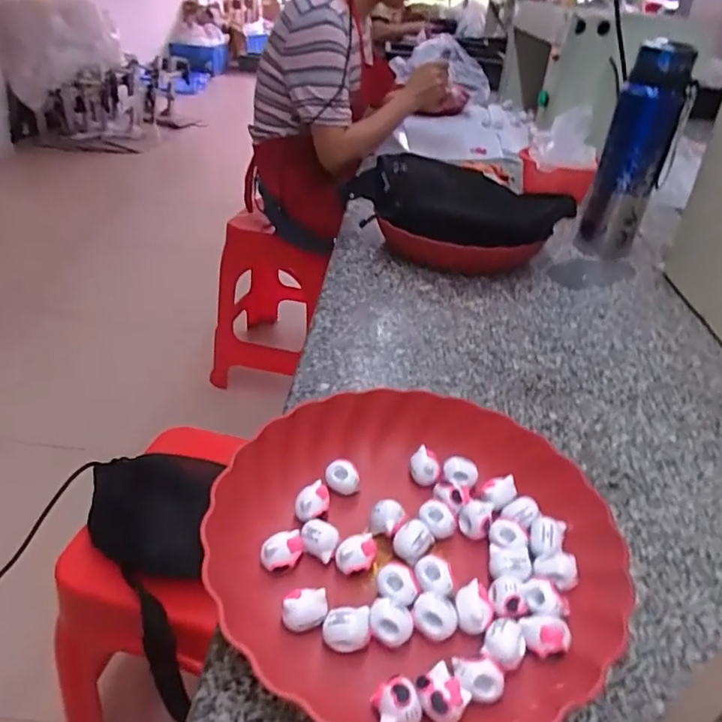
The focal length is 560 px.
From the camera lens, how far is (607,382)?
1.836ft

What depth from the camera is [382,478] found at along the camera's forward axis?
426 mm

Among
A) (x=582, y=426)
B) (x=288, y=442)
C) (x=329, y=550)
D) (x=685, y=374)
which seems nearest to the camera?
(x=329, y=550)

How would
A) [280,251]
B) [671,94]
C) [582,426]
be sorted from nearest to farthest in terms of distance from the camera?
[582,426] < [671,94] < [280,251]

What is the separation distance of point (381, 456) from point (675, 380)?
0.34m

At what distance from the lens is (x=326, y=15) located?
1.08m

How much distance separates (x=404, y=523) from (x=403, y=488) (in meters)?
0.06

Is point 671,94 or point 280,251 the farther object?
point 280,251

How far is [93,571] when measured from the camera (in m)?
0.62

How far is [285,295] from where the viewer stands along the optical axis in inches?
82.56

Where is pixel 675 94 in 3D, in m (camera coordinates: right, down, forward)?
(0.401, -0.340, 0.709)

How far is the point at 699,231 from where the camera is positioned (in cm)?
72.4

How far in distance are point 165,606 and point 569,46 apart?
1138mm

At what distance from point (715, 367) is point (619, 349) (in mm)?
99

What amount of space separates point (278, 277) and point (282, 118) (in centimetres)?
77.8

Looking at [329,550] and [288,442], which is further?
[288,442]

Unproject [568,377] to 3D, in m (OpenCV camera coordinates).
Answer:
(0.208, 0.017, 0.558)

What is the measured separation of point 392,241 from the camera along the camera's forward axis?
0.76m

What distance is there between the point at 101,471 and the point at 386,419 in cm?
46.4

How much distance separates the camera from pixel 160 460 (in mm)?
707

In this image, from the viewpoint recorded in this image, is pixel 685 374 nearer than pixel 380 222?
Yes

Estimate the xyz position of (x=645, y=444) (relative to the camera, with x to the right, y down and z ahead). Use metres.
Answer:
(0.246, 0.072, 0.482)

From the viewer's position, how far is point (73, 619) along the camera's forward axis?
0.62 meters
